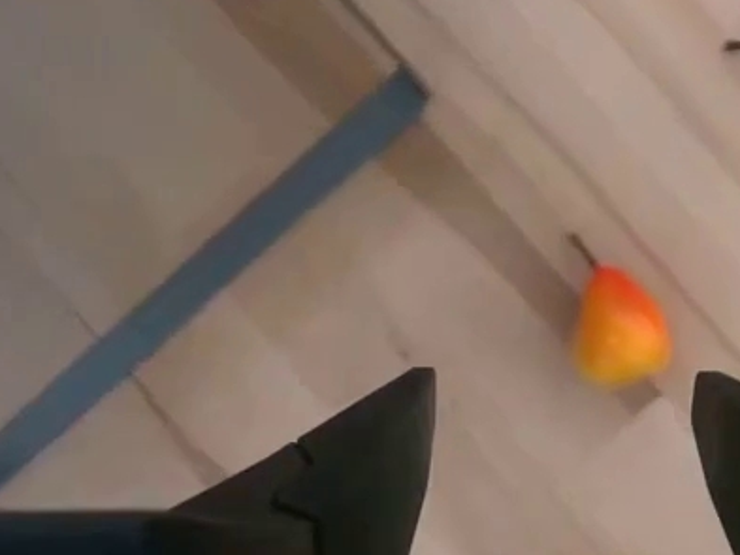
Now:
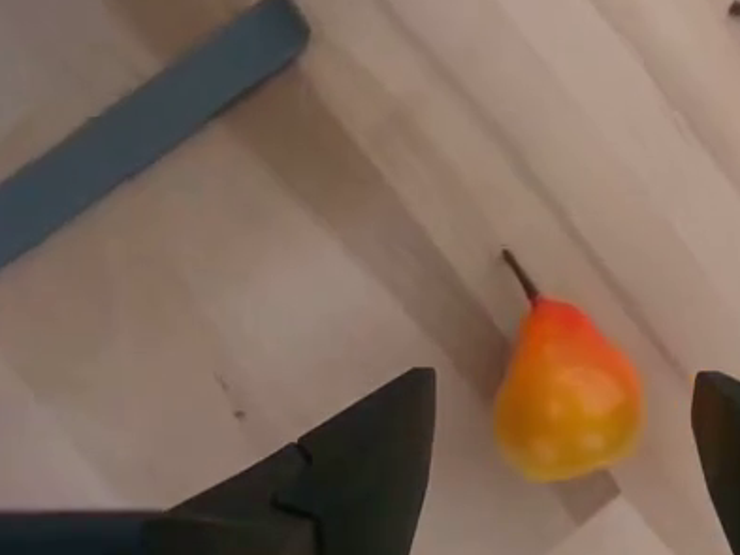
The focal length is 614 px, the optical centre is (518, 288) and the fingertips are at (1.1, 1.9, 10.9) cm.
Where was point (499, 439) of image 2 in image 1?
[576, 361]
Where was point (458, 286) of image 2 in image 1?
[540, 260]
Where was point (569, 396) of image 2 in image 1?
[621, 331]
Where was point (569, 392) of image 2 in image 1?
[620, 328]
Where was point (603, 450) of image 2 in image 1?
[646, 367]
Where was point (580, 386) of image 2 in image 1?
[628, 324]
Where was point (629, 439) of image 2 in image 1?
[664, 359]
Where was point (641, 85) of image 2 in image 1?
[660, 109]
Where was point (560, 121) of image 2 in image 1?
[605, 140]
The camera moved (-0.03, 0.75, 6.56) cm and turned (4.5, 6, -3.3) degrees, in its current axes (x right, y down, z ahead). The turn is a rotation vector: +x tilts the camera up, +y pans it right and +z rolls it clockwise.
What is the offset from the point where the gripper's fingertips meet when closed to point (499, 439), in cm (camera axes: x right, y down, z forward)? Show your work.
Match in image 1: (576, 361)
Lens distortion: small
Corrected for the turn = (576, 361) rotated by (-4.5, -6, 3.3) degrees = (506, 411)
Shift in y = 411 − 439 = -28 px
Pixels from centre = 411 − 288 = 123 px
Depth = (focal length × move down − pixels from centre × move ahead) / shift = (614 × 0.75 − 123 × 6.56) / (-28) = (460.5 − 806.88) / (-28) = -346.38 / (-28) = 12.4 cm
Right of the camera = (x − centre x) × depth / focal length = (499 − 518) × 12.4 / 614 = -0.4 cm
Down from the camera = (y − centre y) × depth / focal length = (439 − 288) × 12.4 / 614 = 3.0 cm
Offset = (right, down, depth) − fingertips = (-0.4, 3.0, 12.4) − (1.1, 1.9, 10.9) = (-1.5, 1.1, 1.5) cm
Between the fingers? maybe
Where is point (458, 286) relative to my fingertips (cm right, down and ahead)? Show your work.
Match in image 1: (540, 260)
Lens distortion: small
Corrected for the turn = (540, 260) rotated by (-4.5, -6, 3.3) degrees = (476, 308)
Shift in y = 308 − 286 = 22 px
Pixels from centre = 308 − 288 = 20 px
Depth = (focal length × move down − pixels from centre × move ahead) / shift = (614 × 0.75 − 20 × 6.56) / 22 = (460.5 − 131.2) / 22 = 329.3 / 22 = 15.0 cm
Right of the camera = (x − centre x) × depth / focal length = (458 − 518) × 15.0 / 614 = -1.5 cm
Down from the camera = (y − centre y) × depth / focal length = (286 − 288) × 15.0 / 614 = 0.0 cm
Offset = (right, down, depth) − fingertips = (-1.5, 0.0, 15.0) − (1.1, 1.9, 10.9) = (-2.6, -1.9, 4.1) cm
Between the fingers? no
